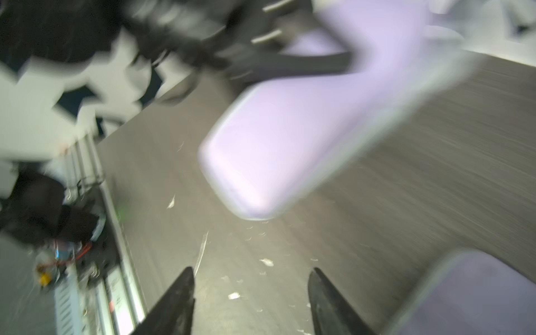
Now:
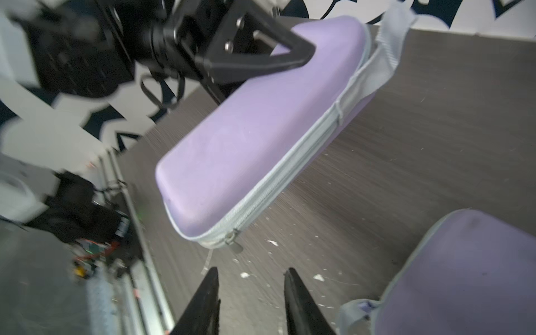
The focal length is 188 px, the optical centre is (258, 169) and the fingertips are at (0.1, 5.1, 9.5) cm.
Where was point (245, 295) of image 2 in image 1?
[234, 319]
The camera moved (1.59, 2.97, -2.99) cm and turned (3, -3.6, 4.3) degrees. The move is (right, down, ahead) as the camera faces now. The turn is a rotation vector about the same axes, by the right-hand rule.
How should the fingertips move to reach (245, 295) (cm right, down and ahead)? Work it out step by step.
In image 1: (234, 319)
Lens distortion: small
Corrected for the turn = (234, 319) rotated by (-3, 3.6, -4.3) degrees = (257, 336)
Parallax in y = 336 - 295 = 41 px
Pixels from centre = 336 - 169 = 167 px
Depth = (focal length * move down - pixels from centre * move ahead) / parallax = (188 * 2.97 - 167 * (-2.99)) / 41 = (558.36 - (-499.33)) / 41 = 1057.69 / 41 = 25.8 cm
Right of the camera ~ -1.8 cm
Down from the camera ~ 16.2 cm
From the fingertips = (right, down, depth) - fingertips = (-1.8, 16.2, 25.8) - (0.1, 5.1, 9.5) = (-1.9, 11.1, 16.3) cm
If I closed now, would that point be between the fingertips? no
